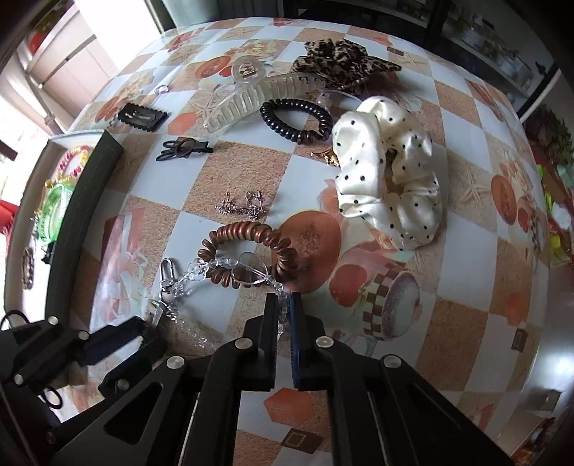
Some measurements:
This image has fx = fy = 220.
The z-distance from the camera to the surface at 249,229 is 12 centimeters.
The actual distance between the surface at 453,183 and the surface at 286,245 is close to 15 centimeters.
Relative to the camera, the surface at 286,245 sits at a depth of 12 centimeters.
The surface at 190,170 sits 16 centimeters from the camera.
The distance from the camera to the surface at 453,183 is 14 centimeters.
